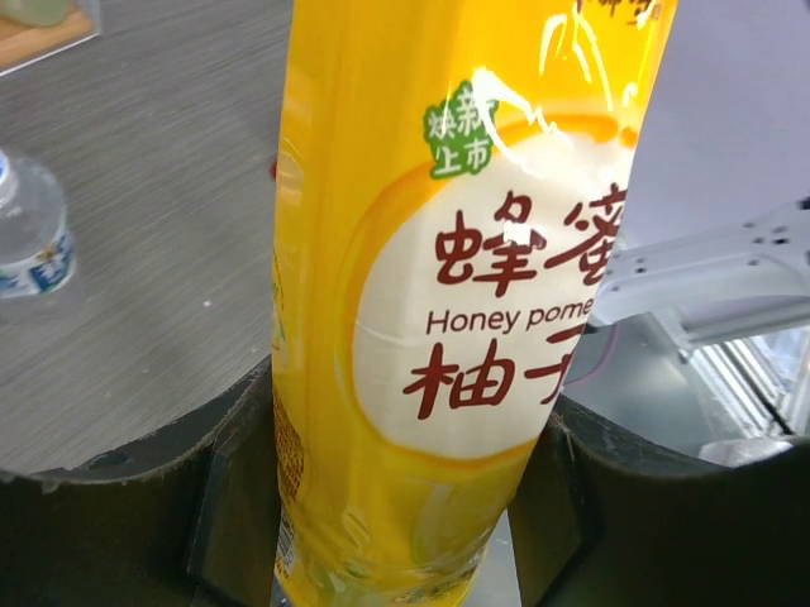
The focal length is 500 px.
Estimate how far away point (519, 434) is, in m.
0.085
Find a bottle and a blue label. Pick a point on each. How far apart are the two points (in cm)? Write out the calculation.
Bottle: at (41, 283), depth ≈ 32.9 cm
Blue label: at (55, 259), depth ≈ 31.1 cm
Offset across the image ≈ 2.6 cm
Depth offset = 32.9 - 31.1 = 1.8 cm
Total distance = sqrt(offset across the image^2 + depth offset^2) = sqrt(2.6^2 + 1.8^2) = 3.2 cm
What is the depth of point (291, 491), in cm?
10.2
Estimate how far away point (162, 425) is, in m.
0.427
